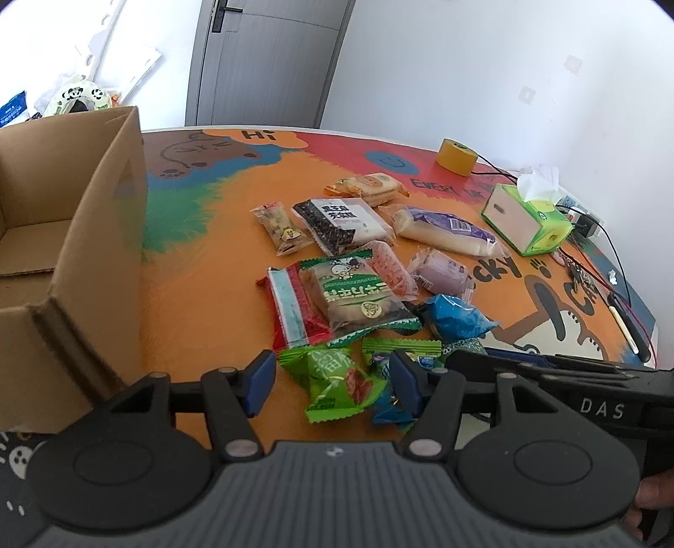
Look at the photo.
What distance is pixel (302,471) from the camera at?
Approximately 52 millimeters
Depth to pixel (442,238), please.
Approximately 305 millimeters
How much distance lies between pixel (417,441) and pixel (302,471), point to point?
Approximately 27 millimeters
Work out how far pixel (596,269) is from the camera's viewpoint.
Approximately 449 millimeters
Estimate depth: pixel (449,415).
Approximately 71 millimeters
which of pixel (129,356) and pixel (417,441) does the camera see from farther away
Pixel (129,356)
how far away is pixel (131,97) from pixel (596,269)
Approximately 2044 millimeters
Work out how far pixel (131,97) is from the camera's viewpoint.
Approximately 1219 millimeters
